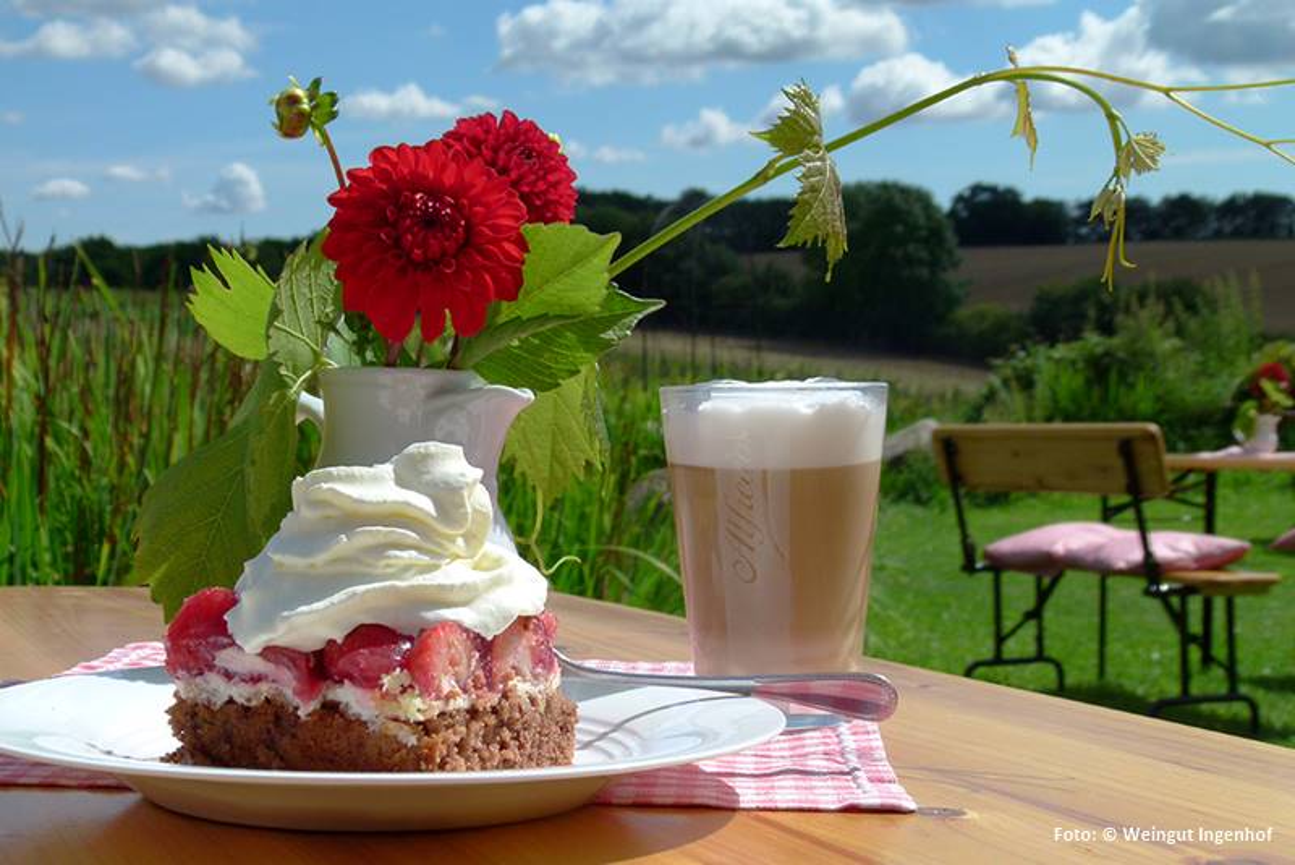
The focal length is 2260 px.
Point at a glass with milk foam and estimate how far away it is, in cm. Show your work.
Pixel: (774, 519)
Edges: (774, 383), (774, 671)
Apparent size = 671 - 383 = 288 px
Physical size ~ 10.3 cm
Distance from the camera = focal length * physical size / apparent size = 2260 * 10.3 / 288 = 80.8 cm
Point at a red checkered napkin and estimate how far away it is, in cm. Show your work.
Pixel: (772, 771)
Edges: (607, 784), (895, 778)
Apparent size = sqrt((895 - 607)**2 + (784 - 778)**2) = 288 px
Physical size ~ 9.3 cm
Distance from the camera = focal length * physical size / apparent size = 2260 * 9.3 / 288 = 73.0 cm
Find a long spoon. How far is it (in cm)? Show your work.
Pixel: (774, 689)
Edges: (564, 669), (897, 698)
Apparent size = sqrt((897 - 564)**2 + (698 - 669)**2) = 334 px
Physical size ~ 10.9 cm
Distance from the camera = focal length * physical size / apparent size = 2260 * 10.9 / 334 = 73.8 cm
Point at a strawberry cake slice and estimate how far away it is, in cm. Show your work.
Pixel: (369, 698)
Edges: (178, 689), (573, 705)
Apparent size = sqrt((573 - 178)**2 + (705 - 689)**2) = 395 px
Physical size ~ 11.7 cm
Distance from the camera = focal length * physical size / apparent size = 2260 * 11.7 / 395 = 66.9 cm
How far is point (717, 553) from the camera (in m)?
0.813
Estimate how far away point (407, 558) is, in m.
0.670
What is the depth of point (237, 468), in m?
0.805
